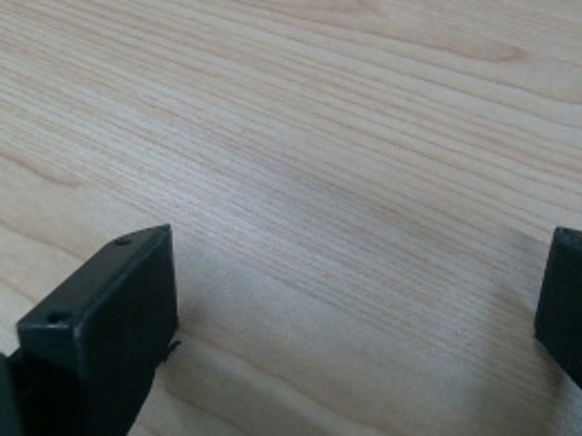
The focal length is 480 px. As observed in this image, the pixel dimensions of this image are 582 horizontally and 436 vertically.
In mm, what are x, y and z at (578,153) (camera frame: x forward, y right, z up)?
(121, 74, 16)

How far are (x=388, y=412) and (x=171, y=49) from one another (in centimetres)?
11.6

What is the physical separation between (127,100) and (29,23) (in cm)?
4.9

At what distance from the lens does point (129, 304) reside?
0.243ft

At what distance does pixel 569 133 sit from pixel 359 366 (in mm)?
83

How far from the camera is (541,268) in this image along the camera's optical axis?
0.106m

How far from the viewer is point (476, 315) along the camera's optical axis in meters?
0.102

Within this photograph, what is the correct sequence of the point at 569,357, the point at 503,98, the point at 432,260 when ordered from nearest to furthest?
the point at 569,357 → the point at 432,260 → the point at 503,98

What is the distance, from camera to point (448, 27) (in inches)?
5.74

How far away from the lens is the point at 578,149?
12.2 centimetres

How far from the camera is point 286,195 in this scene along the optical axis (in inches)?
4.67

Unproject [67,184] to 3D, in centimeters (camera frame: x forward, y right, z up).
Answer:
(12.3, -5.6, 0.8)

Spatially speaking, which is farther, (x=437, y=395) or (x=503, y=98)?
(x=503, y=98)

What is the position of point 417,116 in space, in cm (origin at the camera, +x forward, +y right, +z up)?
(12.9, 3.4, 2.7)

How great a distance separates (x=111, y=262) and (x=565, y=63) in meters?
0.133

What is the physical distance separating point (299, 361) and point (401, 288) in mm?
28

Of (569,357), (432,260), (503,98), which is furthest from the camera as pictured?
(503,98)

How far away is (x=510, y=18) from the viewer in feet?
0.481

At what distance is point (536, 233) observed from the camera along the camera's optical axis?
0.363 ft

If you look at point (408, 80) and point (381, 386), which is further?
point (408, 80)

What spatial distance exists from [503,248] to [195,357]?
2.87 inches

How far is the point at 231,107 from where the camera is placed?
134 millimetres

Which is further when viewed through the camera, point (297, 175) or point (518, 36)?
point (518, 36)
